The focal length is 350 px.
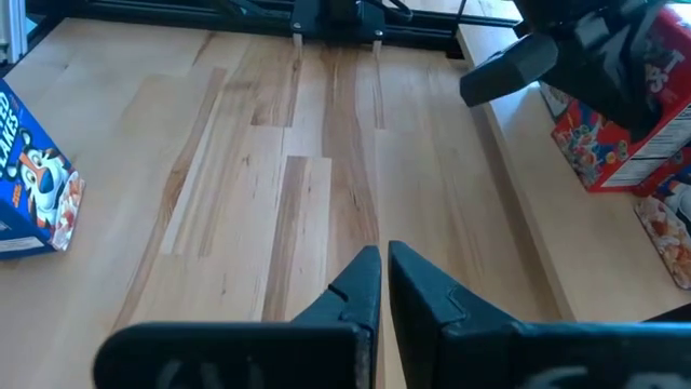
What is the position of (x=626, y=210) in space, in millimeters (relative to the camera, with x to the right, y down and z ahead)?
(224, 13, 283)

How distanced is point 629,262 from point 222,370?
1.009 ft

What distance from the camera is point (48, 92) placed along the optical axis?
367 millimetres

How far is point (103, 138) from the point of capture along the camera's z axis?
0.335 metres

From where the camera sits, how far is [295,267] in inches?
10.82

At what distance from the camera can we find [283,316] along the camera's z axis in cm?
25.1

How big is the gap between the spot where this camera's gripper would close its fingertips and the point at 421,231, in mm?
204

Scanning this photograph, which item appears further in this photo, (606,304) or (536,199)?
(536,199)

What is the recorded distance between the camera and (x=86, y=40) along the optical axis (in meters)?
0.430

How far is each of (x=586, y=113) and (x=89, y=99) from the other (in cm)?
48.2

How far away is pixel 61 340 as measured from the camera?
8.95 inches

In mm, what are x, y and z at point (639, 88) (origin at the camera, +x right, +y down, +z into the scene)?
(192, -71, 232)

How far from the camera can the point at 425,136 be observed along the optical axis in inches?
15.02

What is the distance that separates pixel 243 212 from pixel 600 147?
29.7 centimetres

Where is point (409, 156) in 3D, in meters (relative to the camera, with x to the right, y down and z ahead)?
(0.059, -0.039, 0.361)

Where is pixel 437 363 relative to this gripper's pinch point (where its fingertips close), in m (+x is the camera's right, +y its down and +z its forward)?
(0.004, 0.011, -0.049)

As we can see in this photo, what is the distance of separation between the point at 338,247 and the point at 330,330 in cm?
25.6

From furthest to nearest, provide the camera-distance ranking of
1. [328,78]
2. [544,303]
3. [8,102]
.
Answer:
[328,78], [544,303], [8,102]

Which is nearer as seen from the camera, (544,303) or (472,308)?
(472,308)

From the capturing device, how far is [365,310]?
0.063 m

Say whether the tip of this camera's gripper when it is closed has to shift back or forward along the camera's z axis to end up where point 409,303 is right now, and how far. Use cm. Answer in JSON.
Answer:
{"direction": "back", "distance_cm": 3.3}

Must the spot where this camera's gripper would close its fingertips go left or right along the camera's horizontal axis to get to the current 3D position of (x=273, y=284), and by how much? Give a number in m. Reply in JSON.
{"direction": "left", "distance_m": 0.070}

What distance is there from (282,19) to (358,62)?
0.392 feet

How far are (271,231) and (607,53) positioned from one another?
0.267 m

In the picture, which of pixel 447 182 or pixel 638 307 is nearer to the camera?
pixel 638 307

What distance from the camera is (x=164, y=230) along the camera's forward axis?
0.283m

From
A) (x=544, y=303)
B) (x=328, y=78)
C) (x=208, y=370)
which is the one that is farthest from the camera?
(x=328, y=78)
